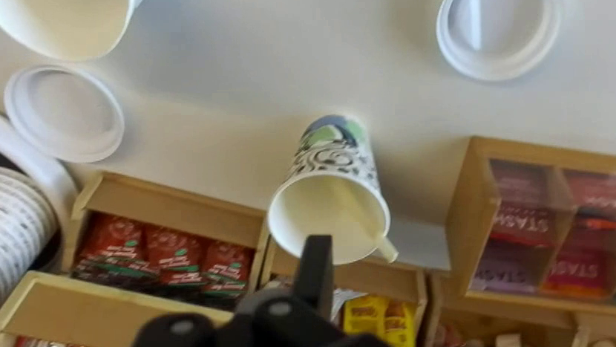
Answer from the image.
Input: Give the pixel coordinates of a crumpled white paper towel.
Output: Crumpled white paper towel not visible.
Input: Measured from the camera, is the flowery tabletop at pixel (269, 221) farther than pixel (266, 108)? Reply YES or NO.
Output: Flowery tabletop not visible.
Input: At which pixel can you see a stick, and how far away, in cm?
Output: (386, 249), 39 cm
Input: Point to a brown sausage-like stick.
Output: Not found.
